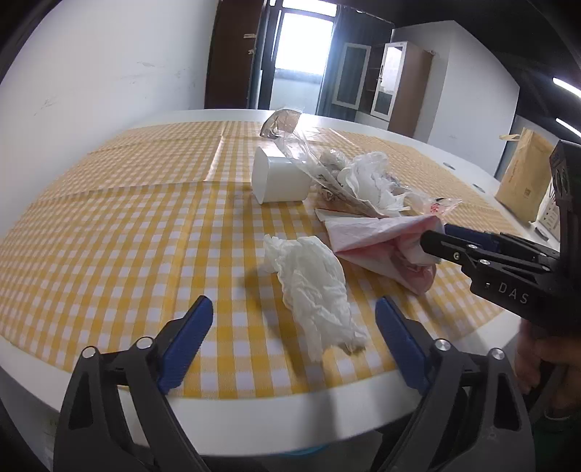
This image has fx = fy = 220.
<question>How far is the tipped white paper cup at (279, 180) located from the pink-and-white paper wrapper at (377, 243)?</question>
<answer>127 millimeters</answer>
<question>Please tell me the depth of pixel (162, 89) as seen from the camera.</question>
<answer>862 millimeters</answer>
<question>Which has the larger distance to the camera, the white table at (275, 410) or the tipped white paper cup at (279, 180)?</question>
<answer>The tipped white paper cup</answer>
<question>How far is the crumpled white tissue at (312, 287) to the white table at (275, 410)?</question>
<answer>80 millimeters</answer>
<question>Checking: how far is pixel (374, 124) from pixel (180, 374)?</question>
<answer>2995 millimeters</answer>
